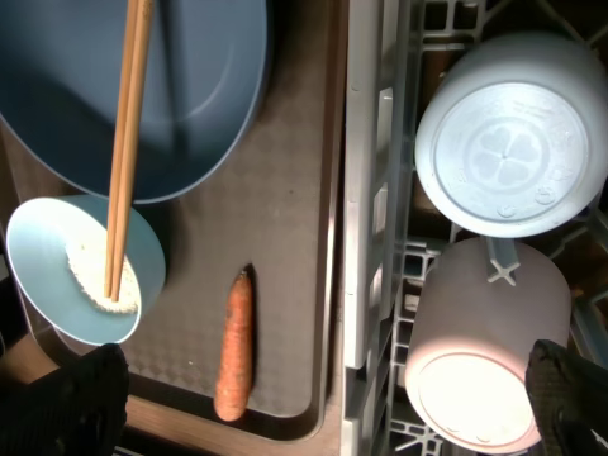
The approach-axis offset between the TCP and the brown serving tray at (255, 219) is 0.187 metres.
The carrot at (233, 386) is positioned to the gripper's left.
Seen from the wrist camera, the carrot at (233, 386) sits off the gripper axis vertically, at 0.171 metres down.
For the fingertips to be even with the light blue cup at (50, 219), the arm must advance 0.203 metres.
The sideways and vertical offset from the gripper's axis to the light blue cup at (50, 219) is 0.200 metres left and 0.050 metres down.
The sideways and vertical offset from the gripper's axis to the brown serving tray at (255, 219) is 0.044 metres left and 0.042 metres down.
